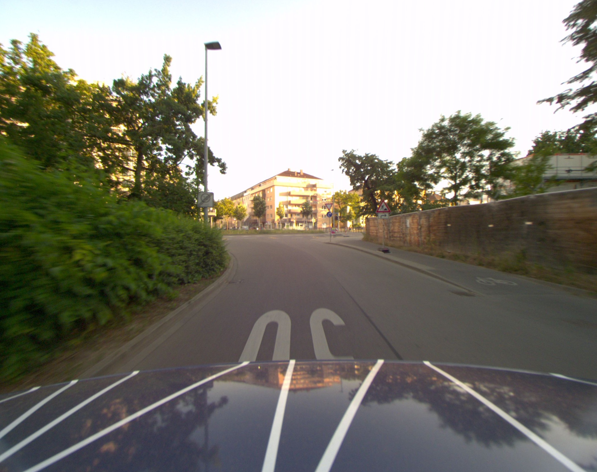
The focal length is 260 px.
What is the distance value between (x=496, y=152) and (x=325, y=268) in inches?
449

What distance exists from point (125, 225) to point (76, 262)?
938mm

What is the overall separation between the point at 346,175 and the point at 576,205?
18.0 metres

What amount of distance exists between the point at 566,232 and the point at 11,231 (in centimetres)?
1058

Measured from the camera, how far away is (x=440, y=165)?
13660 mm

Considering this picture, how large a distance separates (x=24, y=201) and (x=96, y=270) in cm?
107

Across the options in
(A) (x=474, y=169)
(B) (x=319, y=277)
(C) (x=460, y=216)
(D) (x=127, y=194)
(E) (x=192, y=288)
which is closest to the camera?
(E) (x=192, y=288)

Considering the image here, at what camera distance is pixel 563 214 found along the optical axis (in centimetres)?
692

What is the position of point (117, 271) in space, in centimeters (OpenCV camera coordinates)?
(-253, 50, 359)

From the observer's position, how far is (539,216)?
300 inches

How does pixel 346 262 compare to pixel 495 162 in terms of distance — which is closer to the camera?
pixel 346 262

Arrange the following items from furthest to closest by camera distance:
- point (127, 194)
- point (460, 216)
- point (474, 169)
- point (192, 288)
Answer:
point (474, 169), point (460, 216), point (127, 194), point (192, 288)

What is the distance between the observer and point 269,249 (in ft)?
59.7

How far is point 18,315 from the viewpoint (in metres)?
2.38

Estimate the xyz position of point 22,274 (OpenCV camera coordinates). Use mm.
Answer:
(-2795, 389, 2579)

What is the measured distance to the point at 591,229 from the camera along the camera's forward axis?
626 centimetres

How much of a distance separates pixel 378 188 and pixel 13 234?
23.0 meters

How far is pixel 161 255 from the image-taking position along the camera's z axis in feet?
17.3

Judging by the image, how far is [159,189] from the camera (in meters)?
9.99

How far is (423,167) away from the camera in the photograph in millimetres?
13962

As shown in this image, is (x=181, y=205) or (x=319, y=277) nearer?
(x=319, y=277)

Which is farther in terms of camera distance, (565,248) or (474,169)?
(474,169)

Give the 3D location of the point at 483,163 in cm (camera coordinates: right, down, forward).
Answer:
(1046, -415, 1495)
